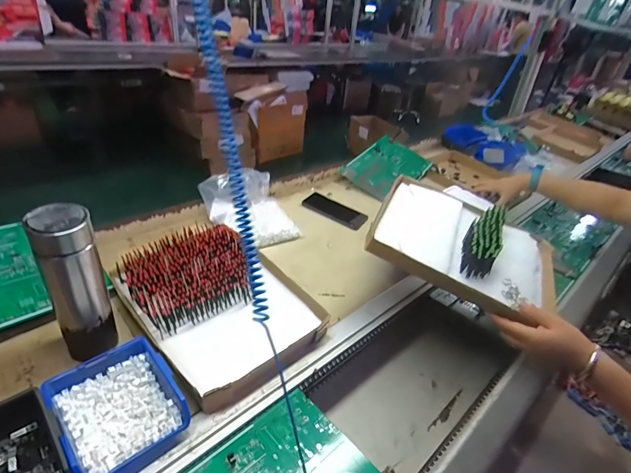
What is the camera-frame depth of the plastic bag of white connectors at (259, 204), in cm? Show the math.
Edges: (225, 172), (265, 247)
Physical span across the view ≈ 18.8 cm
Span in pixels = √((265 − 225)² + (247 − 172)²) = 85 px
Focal length ≈ 370 px
Distance = focal length × physical span ÷ span in pixels = 370 × 18.8 ÷ 85 = 81.8 cm
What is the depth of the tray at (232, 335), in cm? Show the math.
Edges: (164, 235), (270, 379)
Physical span across the view ≈ 28.8 cm
Span in pixels = √((270 − 164)² + (379 − 235)²) = 179 px
Distance = focal length × physical span ÷ span in pixels = 370 × 28.8 ÷ 179 = 59.5 cm
